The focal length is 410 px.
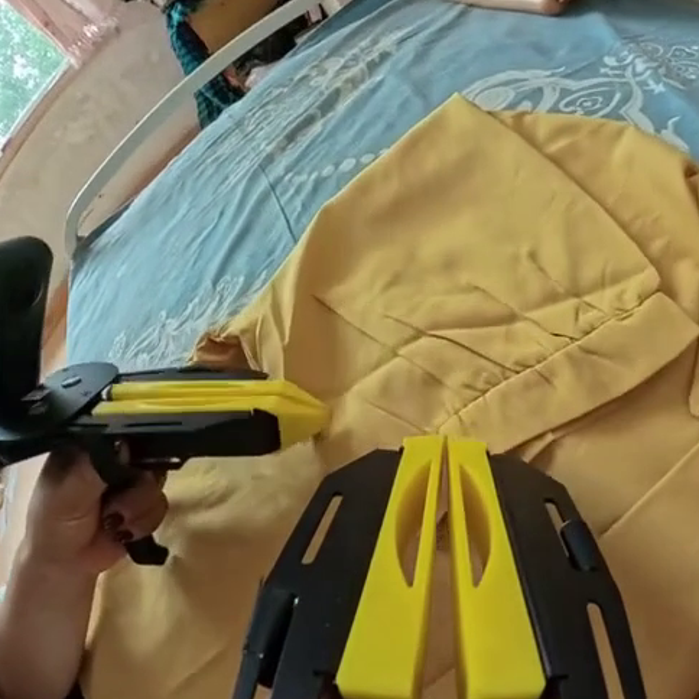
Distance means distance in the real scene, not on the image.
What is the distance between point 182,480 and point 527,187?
1.385 feet

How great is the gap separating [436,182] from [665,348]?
258 mm

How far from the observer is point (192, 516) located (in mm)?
361

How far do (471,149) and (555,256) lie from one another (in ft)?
0.540

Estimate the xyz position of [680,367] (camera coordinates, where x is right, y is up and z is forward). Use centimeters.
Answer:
(20.2, 0.1, 19.8)

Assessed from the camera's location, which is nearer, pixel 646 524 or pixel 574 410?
pixel 646 524

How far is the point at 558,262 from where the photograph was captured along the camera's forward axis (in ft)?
0.918

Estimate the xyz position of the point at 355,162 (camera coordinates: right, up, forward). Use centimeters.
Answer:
(0.0, 22.8, 48.6)

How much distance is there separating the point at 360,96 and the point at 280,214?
245 mm

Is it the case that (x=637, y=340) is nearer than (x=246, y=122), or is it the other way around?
(x=637, y=340)

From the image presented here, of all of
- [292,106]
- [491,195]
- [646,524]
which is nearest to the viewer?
[646,524]

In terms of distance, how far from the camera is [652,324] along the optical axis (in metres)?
0.218

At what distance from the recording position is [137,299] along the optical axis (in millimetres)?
655

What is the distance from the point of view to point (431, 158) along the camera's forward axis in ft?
1.283

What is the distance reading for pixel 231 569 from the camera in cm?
31.1

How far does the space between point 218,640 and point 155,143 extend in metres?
3.793

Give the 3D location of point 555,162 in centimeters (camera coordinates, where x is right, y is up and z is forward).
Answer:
(17.1, 17.9, 32.5)

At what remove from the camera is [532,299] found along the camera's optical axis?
276 millimetres

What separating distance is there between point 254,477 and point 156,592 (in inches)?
7.01

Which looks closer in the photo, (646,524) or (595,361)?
(646,524)

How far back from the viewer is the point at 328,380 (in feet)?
1.080

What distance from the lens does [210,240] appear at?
1.954ft

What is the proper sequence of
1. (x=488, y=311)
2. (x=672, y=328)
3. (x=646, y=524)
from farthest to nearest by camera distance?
(x=488, y=311)
(x=672, y=328)
(x=646, y=524)
